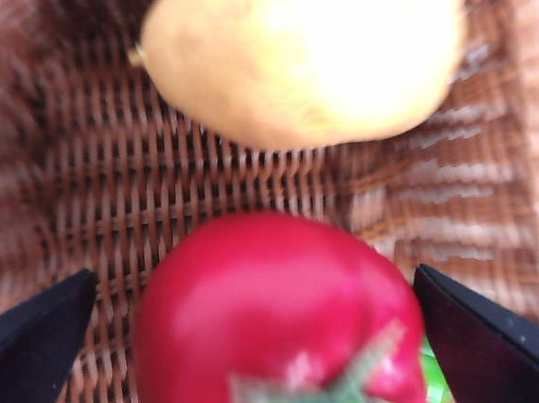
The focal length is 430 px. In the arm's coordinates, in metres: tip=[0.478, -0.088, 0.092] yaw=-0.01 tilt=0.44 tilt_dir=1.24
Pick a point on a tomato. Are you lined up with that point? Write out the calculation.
Tomato: pixel (278, 312)
Spot straight below the gripper: (260, 279)
Error right in the image ≈ -0.001 m
Error up in the image ≈ -0.002 m
Image right, in the arm's axes = (cos(yaw), sin(yaw)) = (cos(-0.01), sin(-0.01)) = (1.000, -0.010)
Image up, in the arm's axes = (-sin(yaw), cos(yaw)) = (0.010, 1.000)
Move = error right × image right + error up × image up = -0.001 × (1.000, -0.010) + (-0.002) × (0.010, 1.000) = (-0.001, -0.002) m
Target = tip + move = (0.478, -0.088) + (-0.001, -0.002) = (0.477, -0.090) m
Length of the move = √((-0.001)² + (-0.002)²) = 0.002 m
Lined up (within 0.02 m)? 0.002 < 0.02, so yes
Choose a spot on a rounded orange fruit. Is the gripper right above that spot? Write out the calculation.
Rounded orange fruit: pixel (302, 42)
Spot straight below the gripper: (260, 279)
Error right in the image ≈ 0.008 m
Error up in the image ≈ 0.062 m
Image right, in the arm's axes = (cos(yaw), sin(yaw)) = (cos(-0.01), sin(-0.01)) = (1.000, -0.010)
Image up, in the arm's axes = (-sin(yaw), cos(yaw)) = (0.010, 1.000)
Move = error right × image right + error up × image up = 0.008 × (1.000, -0.010) + 0.062 × (0.010, 1.000) = (0.009, 0.062) m
Target = tip + move = (0.478, -0.088) + (0.009, 0.062) = (0.487, -0.026) m
Length of the move = √(0.009² + 0.062²) = 0.063 m
Lined up (within 0.02 m)? 0.063 ≥ 0.02, so no
